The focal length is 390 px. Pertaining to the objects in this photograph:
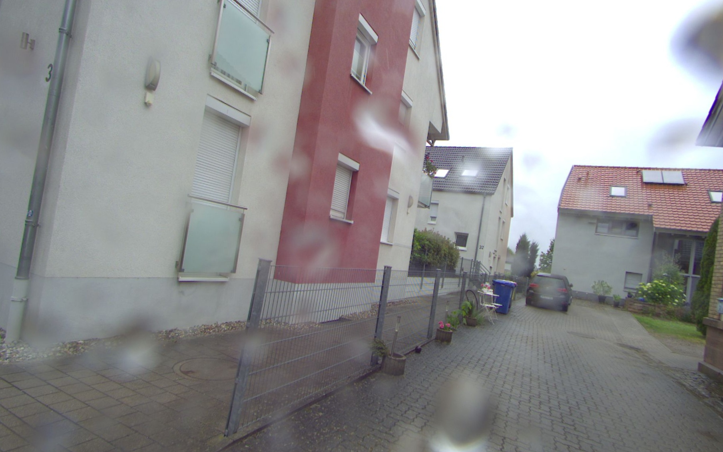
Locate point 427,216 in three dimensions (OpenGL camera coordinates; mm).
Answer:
(4452, 639, -26671)

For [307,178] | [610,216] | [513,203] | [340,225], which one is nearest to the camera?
[307,178]

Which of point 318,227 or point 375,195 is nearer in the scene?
point 318,227

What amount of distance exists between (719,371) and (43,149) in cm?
1161

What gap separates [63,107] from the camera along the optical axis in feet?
14.2

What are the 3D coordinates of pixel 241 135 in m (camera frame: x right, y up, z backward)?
(-1.96, 1.42, -6.51)

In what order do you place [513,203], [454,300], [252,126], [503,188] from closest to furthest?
[252,126], [454,300], [503,188], [513,203]

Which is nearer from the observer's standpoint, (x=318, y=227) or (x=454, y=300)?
(x=318, y=227)

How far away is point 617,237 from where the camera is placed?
25.4 m

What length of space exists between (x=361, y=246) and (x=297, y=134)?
295 centimetres

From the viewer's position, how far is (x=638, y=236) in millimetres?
24961

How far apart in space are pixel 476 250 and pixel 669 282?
10.1 m

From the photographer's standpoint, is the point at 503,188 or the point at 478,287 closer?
the point at 478,287

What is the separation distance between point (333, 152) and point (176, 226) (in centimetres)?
332

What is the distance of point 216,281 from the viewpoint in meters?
6.09

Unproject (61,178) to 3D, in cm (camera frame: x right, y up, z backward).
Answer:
(-316, 48, -425)

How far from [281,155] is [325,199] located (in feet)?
3.71

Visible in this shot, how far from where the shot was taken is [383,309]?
418 inches

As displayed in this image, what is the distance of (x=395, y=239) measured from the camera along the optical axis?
12145 mm

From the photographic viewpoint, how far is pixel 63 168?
427 centimetres

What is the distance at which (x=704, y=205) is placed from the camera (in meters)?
23.9

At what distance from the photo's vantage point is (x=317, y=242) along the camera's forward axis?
7.58 m

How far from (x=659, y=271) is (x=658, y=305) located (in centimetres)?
287
